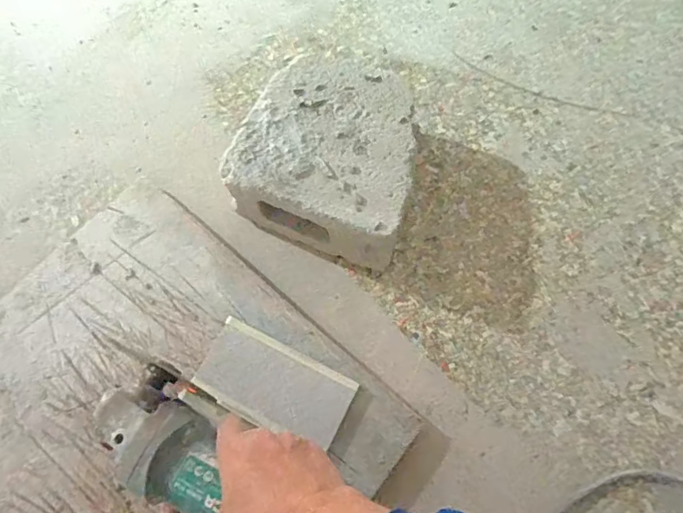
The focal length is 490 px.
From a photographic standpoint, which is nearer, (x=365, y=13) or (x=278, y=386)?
(x=278, y=386)

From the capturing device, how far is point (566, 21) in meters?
0.683

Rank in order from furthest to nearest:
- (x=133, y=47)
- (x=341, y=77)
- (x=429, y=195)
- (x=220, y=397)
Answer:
(x=133, y=47) > (x=429, y=195) > (x=341, y=77) > (x=220, y=397)

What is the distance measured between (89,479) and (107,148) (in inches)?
15.09

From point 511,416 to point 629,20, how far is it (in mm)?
579

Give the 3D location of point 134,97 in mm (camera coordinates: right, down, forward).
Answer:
(-272, -209, 638)

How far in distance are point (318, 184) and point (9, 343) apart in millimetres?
357

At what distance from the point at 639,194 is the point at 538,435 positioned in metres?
0.320

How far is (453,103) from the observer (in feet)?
2.091

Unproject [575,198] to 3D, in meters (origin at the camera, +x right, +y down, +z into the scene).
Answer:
(0.283, -0.071, 0.591)

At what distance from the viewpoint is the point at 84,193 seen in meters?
0.591

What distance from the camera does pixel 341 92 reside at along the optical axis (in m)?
0.527

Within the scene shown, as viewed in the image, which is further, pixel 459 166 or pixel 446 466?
pixel 459 166

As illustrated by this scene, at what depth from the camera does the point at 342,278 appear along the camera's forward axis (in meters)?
0.551

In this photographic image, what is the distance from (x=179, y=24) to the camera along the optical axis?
0.680m

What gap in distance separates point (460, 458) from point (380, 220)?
0.248 meters

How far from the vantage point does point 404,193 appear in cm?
48.2

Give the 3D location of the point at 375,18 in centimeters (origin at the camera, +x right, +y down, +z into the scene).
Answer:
(4.7, -33.6, 68.7)

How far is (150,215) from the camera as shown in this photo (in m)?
0.552

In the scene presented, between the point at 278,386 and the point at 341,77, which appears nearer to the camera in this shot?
the point at 278,386

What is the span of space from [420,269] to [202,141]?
0.316 meters

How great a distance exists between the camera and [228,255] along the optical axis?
54.0 centimetres

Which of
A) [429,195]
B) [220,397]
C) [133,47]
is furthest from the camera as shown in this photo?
[133,47]
